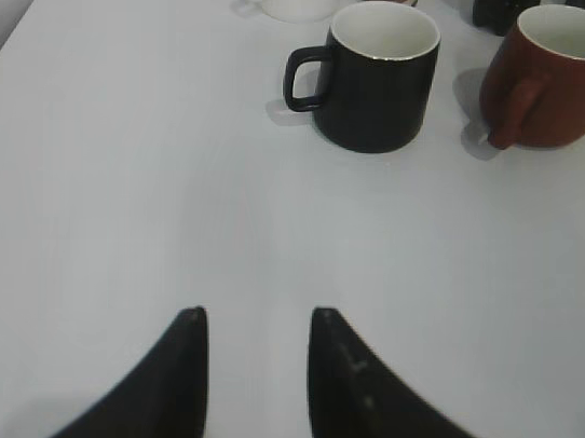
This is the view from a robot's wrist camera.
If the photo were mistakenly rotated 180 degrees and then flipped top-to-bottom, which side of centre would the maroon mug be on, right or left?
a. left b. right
a. left
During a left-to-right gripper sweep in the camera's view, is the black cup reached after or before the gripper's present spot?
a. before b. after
b. after
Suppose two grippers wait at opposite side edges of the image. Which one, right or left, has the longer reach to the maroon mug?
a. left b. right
a. left
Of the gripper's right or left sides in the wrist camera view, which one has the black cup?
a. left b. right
b. right
